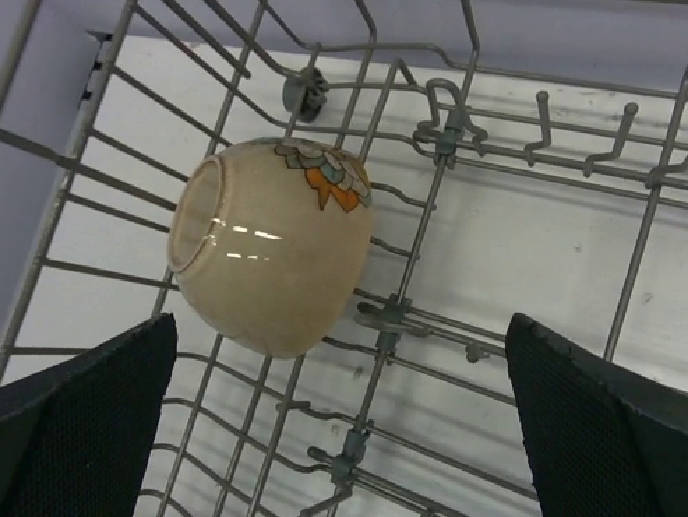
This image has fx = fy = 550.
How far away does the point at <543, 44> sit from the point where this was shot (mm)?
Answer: 291
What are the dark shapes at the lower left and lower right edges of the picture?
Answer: They are the two fingers of the gripper.
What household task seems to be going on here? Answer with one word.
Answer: Dishwashing
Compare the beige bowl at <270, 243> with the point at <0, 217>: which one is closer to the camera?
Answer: beige bowl at <270, 243>
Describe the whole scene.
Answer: A gripper with two dark fingers is pointed down at a grey wire rack that looks like a dishwasher rack. A glossy beige bowl with an orange and grey-blue painted design rests on its side among the wires. The rest of the visible rack is empty, with a white surface beneath it.
